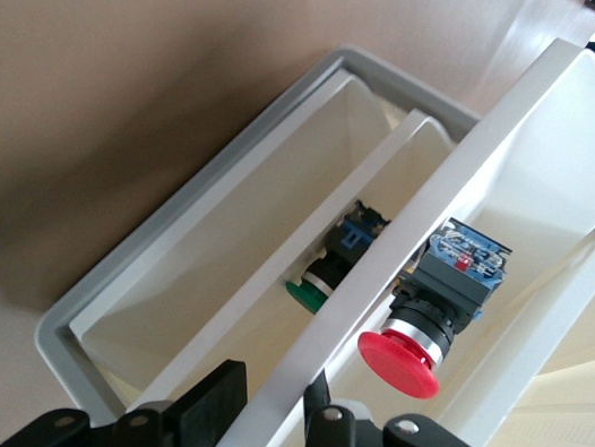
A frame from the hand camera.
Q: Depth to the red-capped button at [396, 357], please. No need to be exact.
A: approximately 6 inches
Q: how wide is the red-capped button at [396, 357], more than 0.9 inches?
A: yes
